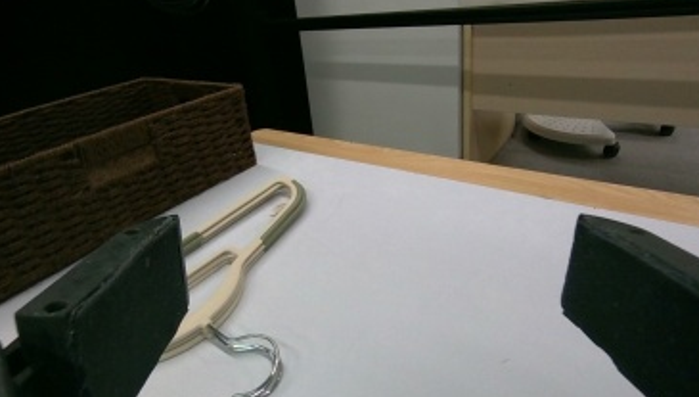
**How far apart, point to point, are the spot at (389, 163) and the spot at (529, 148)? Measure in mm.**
1526 millimeters

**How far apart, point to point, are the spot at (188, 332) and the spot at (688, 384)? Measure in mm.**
316 millimeters

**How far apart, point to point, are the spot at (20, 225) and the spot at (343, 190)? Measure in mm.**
337 millimeters

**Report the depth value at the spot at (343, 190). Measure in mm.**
512 millimeters

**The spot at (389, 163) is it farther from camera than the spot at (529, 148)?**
nope

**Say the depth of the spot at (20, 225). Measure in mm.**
389 millimeters

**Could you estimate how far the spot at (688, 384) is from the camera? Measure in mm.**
70 millimeters

